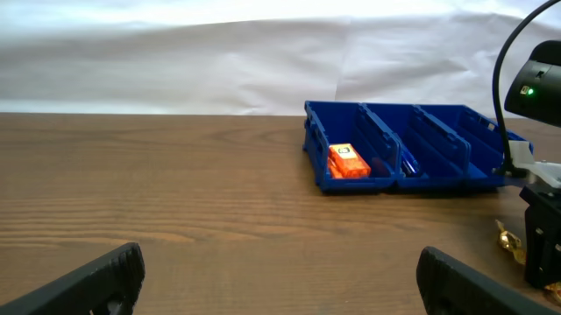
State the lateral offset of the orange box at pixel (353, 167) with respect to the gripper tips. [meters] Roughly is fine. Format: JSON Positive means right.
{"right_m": 0.09}

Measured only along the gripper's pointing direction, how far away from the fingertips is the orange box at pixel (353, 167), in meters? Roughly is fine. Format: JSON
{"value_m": 0.27}

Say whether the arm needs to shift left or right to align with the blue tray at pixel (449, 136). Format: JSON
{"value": "right"}

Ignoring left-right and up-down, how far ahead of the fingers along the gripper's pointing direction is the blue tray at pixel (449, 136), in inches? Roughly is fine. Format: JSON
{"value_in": 13}

